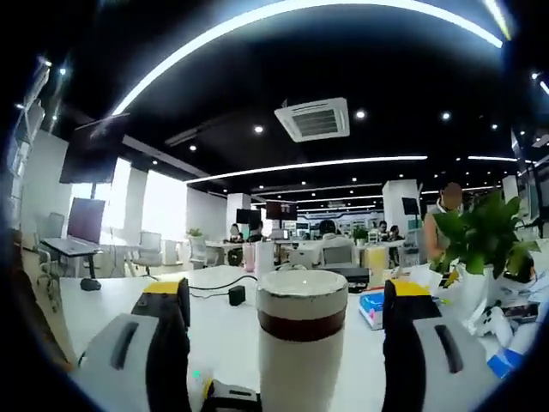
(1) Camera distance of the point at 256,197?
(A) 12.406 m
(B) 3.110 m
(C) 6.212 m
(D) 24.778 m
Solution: (C) 6.212 m
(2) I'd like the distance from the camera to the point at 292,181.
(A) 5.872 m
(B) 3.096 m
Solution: (A) 5.872 m
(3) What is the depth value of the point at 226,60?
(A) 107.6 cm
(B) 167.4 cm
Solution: (B) 167.4 cm
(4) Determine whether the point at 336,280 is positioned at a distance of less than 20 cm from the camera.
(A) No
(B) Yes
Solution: (B) Yes
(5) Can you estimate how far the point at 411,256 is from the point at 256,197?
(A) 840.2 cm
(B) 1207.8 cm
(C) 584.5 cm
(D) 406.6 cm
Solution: (C) 584.5 cm
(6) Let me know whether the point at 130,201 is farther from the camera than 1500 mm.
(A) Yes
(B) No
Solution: (A) Yes
